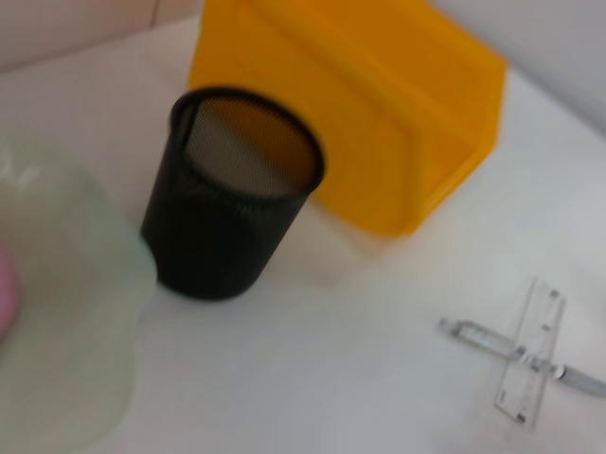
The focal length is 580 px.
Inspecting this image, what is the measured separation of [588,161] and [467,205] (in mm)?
222

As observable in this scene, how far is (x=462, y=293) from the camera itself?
0.432 m

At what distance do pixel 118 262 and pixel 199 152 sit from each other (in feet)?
0.257

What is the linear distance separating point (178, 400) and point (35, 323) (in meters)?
0.082

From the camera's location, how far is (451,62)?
1.452ft

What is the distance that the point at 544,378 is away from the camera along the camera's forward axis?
0.411 metres

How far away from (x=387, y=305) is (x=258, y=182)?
128 mm

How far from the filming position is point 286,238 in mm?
399

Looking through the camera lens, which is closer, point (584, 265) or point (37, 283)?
point (37, 283)

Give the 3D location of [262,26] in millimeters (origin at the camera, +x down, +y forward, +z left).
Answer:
(-131, 374, 22)

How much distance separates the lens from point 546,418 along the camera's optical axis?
390 millimetres

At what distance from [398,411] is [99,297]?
7.32 inches

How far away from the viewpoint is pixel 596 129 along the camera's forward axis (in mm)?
718

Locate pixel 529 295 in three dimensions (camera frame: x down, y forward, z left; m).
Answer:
(0.052, 0.460, -0.184)

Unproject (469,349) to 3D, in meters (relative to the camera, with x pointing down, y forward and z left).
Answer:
(0.083, 0.401, -0.119)

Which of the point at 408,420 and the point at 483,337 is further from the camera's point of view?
the point at 483,337

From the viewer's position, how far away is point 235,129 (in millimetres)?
333

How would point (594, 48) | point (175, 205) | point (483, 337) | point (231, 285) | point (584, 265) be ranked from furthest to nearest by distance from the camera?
point (594, 48) > point (584, 265) > point (483, 337) > point (231, 285) > point (175, 205)

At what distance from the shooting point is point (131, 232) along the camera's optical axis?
0.348 metres

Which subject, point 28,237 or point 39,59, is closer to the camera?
point 28,237

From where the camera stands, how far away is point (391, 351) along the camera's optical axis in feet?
1.228

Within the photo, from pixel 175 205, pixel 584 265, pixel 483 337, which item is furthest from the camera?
pixel 584 265

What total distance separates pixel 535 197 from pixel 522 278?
0.116 metres
